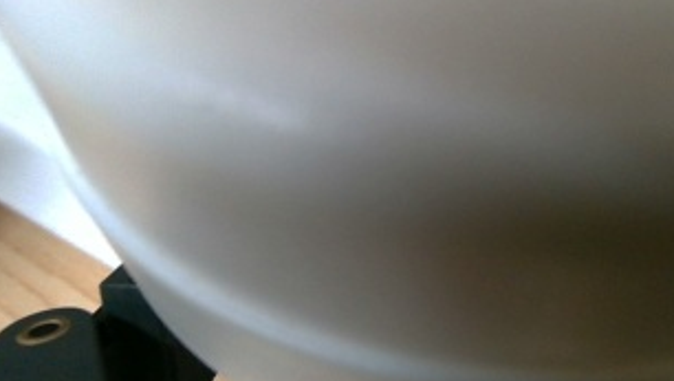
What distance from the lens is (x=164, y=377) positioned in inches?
2.95

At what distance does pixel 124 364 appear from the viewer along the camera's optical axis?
0.08 metres

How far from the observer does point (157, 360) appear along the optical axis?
0.07 meters

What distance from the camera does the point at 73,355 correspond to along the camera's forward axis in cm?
6.3

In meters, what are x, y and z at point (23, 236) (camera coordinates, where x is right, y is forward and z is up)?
(-0.117, 0.190, -0.018)

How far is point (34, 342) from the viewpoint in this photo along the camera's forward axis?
2.61 inches

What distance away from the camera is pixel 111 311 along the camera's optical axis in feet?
0.25

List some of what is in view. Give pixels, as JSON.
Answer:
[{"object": "pale bowl", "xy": [446, 164]}]

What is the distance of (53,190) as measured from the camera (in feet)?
0.59

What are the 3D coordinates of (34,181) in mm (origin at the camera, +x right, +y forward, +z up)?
(-109, 184, 3)

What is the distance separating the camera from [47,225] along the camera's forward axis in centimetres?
17.1
